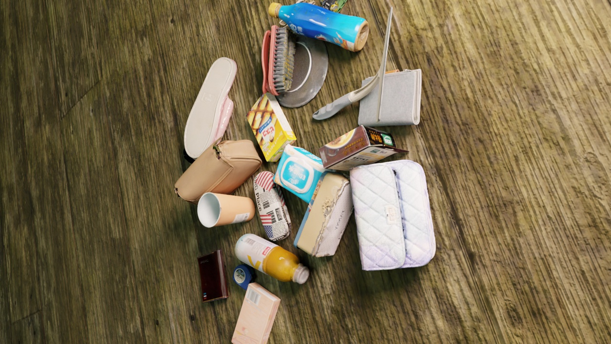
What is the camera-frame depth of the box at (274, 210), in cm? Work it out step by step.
Edges: (261, 171), (282, 239)
Actual span parallel to the image plane ~ 16.2 cm
Apparent span = sqrt((282 - 261)**2 + (239 - 171)**2) = 71 px
Focal length ~ 440 px
Distance from the camera = focal length * actual span / apparent span = 440 * 16.2 / 71 = 100.4 cm
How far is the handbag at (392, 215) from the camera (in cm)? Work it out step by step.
Edges: (386, 162), (400, 268)
Actual span parallel to the image plane ~ 19.2 cm
Apparent span = sqrt((400 - 386)**2 + (268 - 162)**2) = 107 px
Distance from the camera = focal length * actual span / apparent span = 440 * 19.2 / 107 = 79.0 cm
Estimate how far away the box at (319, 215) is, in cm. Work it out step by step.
Edges: (344, 176), (312, 255)
Actual span parallel to the image plane ~ 17.1 cm
Apparent span = sqrt((344 - 312)**2 + (255 - 176)**2) = 85 px
Distance from the camera = focal length * actual span / apparent span = 440 * 17.1 / 85 = 88.5 cm
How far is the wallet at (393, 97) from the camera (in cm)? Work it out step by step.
Edges: (359, 102), (421, 102)
Actual span parallel to the image plane ~ 11.7 cm
Apparent span = 421 - 359 = 62 px
Distance from the camera = focal length * actual span / apparent span = 440 * 11.7 / 62 = 83.0 cm
